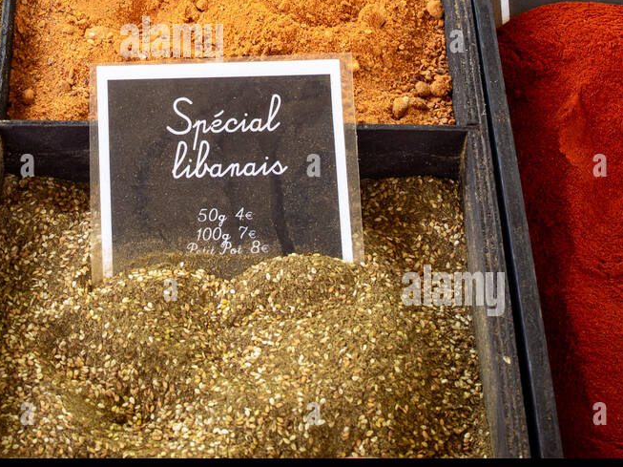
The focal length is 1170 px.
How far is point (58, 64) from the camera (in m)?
0.545
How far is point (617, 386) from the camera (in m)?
0.472
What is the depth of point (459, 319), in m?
0.494
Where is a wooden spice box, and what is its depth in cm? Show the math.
Pixel: (374, 138)
Edges: (2, 39), (493, 174)
Apparent span = √((493 − 2)² + (174 − 39)²) = 509 px
Actual span ≈ 22.6 cm
Distance from the camera = focal length × actual span ÷ apparent span = 1170 × 22.6 ÷ 509 = 51.9 cm
